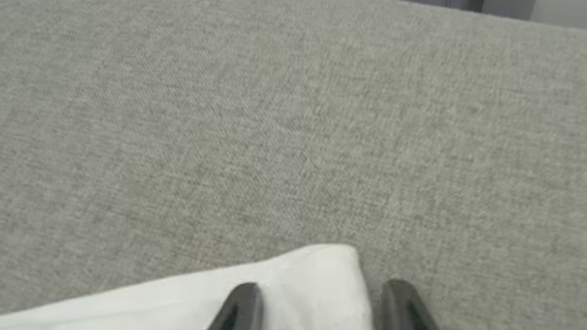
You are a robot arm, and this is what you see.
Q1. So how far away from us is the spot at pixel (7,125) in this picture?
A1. Roughly 6.2 inches from the viewpoint.

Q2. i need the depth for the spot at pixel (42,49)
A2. The depth is 7.2 inches.

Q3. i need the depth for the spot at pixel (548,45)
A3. It's 5.8 inches away.

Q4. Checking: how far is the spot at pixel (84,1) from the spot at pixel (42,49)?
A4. approx 1.1 inches

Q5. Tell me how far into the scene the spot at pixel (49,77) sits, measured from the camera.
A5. I'd estimate 6.8 inches.

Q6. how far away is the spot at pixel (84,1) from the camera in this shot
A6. That's 7.9 inches.

